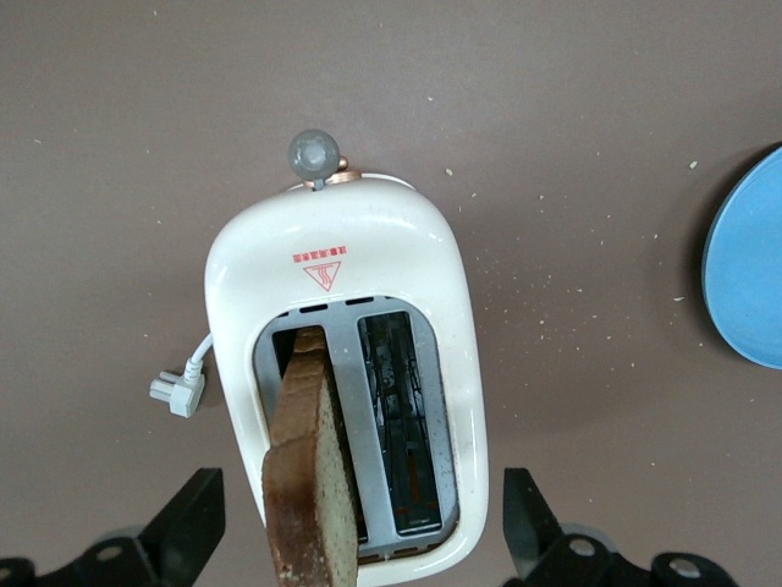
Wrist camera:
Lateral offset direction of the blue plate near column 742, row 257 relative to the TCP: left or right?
right
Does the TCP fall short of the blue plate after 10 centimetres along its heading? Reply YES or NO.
YES
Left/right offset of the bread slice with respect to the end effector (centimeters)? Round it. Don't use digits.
left two centimetres
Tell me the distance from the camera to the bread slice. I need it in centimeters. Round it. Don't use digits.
eighteen centimetres
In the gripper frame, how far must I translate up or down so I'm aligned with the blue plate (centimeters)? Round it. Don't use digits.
up eight centimetres
